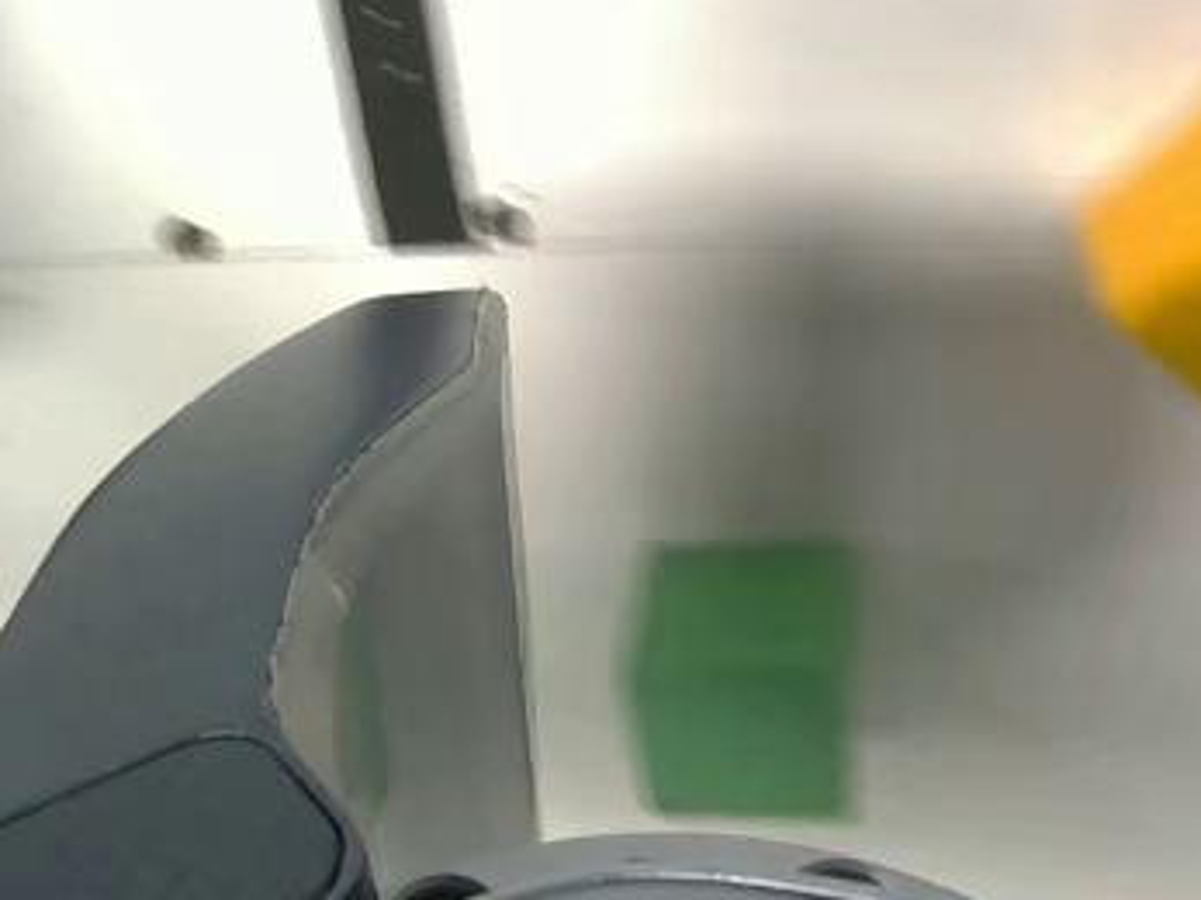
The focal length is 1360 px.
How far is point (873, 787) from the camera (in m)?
0.306
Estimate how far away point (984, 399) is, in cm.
24.9
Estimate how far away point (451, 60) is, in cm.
23.7
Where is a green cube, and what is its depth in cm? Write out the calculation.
Position in the image: (745, 676)
Endpoints: (624, 680), (849, 680)
Size in the image = 849 − 624 = 225 px
Real size ≈ 4.0 cm
Depth = focal length × real size ÷ size in the image = 1360 × 4.0 ÷ 225 = 24.2 cm
